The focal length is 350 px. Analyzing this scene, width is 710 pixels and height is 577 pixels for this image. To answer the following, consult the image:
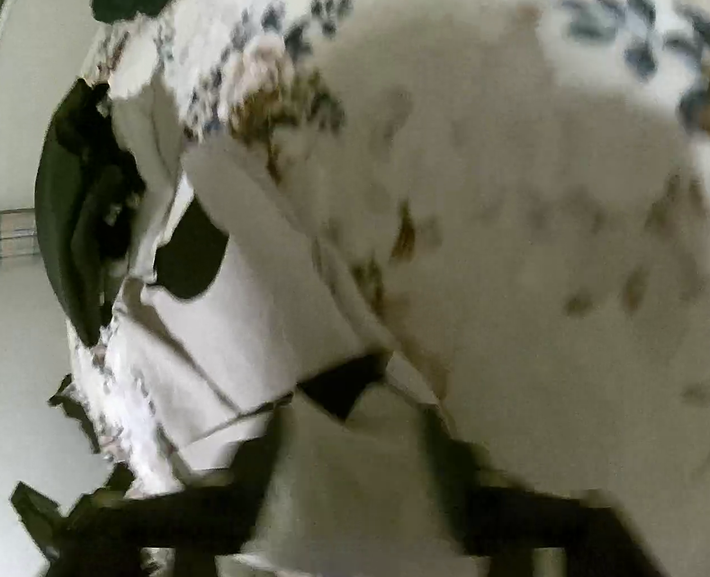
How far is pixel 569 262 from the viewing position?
0.138 meters

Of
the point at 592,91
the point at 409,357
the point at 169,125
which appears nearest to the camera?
the point at 592,91

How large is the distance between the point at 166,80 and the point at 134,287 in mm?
277

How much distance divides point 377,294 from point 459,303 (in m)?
0.050

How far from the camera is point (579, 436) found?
0.134 metres

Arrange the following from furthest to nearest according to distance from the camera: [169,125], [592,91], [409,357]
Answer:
[169,125], [409,357], [592,91]

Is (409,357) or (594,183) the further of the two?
(409,357)

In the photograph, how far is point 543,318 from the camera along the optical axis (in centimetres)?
14.6

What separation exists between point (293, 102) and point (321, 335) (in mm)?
172

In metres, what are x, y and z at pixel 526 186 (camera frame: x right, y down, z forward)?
(0.081, -0.050, 0.147)

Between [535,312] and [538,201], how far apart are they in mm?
52

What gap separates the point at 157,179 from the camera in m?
0.326

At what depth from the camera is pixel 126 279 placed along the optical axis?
386mm

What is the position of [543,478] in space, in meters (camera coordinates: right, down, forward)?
(0.100, 0.097, 0.144)

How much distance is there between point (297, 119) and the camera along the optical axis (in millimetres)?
232

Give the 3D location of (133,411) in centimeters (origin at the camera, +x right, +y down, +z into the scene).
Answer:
(-37.9, 20.1, 47.9)

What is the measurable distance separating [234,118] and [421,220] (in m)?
0.206

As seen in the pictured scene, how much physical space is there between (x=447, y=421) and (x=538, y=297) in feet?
0.275

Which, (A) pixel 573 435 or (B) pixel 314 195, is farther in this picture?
(B) pixel 314 195

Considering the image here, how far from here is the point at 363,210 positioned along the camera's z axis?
20.4 cm

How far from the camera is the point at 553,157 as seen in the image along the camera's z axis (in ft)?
0.449

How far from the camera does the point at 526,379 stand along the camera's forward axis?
15.2 cm

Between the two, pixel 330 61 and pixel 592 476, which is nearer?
pixel 592 476
